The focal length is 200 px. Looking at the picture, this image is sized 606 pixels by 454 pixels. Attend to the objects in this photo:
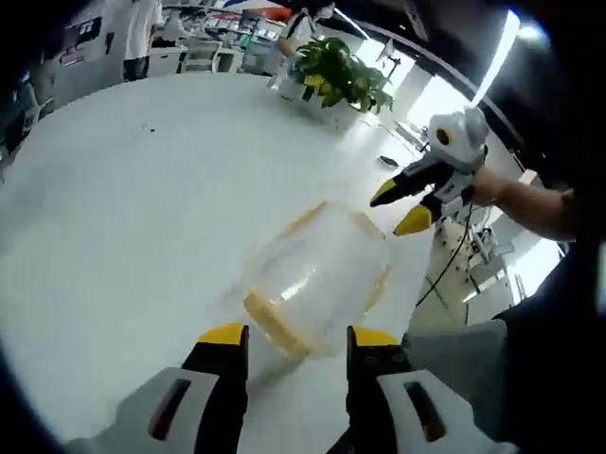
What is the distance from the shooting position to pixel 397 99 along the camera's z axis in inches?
151.05

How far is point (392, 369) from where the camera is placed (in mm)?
61

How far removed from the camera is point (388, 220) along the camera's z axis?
1.432ft

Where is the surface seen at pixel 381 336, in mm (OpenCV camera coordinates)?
(43, 56, 92)

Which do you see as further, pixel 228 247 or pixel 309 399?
pixel 228 247

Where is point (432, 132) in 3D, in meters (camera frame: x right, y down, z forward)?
(0.183, -0.140, 0.209)

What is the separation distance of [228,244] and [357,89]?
2.032 feet

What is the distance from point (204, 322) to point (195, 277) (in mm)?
50

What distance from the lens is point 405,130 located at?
2.904 meters

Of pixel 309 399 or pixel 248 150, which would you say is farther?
pixel 248 150

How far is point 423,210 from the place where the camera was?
20.2cm

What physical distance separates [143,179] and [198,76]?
700 millimetres

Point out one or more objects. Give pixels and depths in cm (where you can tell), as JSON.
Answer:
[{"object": "yellow latch", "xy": [273, 322], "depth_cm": 14.4}, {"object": "potted plant", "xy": [336, 71], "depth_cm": 48.5}, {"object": "clear plastic container", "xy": [317, 274]}, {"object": "white table", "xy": [124, 207]}]

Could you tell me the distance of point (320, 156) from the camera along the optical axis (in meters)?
0.471

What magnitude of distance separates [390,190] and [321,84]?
0.489 metres

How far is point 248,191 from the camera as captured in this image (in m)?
0.298

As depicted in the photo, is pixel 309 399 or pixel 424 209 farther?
pixel 424 209

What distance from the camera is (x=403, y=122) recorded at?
13.061 ft
